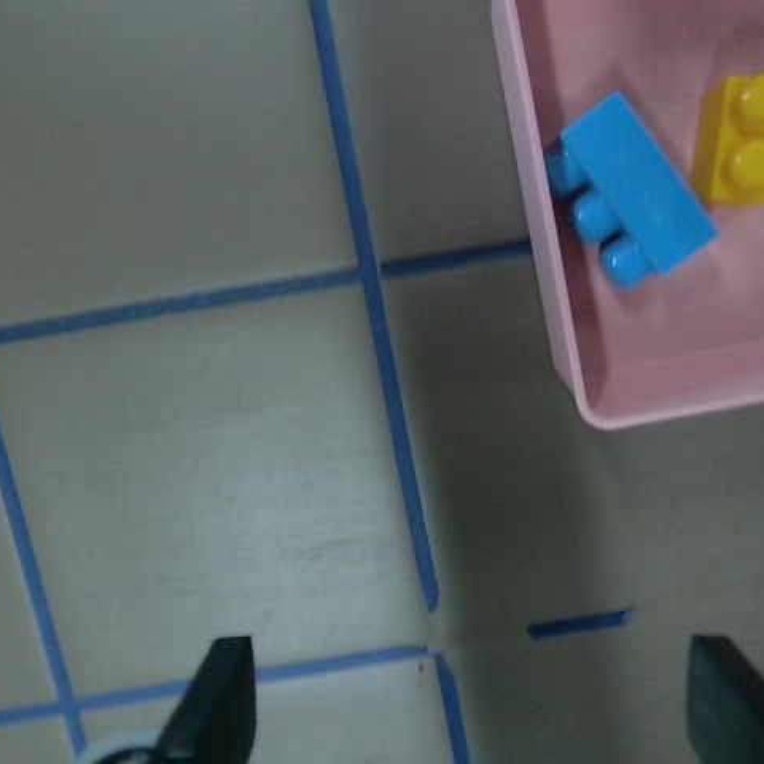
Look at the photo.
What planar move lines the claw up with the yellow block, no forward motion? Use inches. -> 6 to the right / 7 up
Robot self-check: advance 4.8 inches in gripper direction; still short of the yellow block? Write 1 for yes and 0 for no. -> 1
